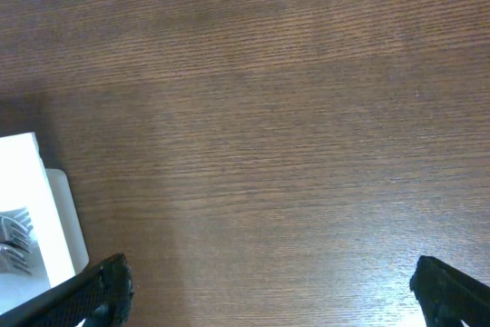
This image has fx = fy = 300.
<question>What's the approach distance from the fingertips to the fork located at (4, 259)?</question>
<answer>0.107 m forward.</answer>
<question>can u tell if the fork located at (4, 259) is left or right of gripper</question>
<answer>Left, I think.</answer>
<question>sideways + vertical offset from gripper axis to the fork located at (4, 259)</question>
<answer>Go 0.213 m left and 0.096 m down.</answer>
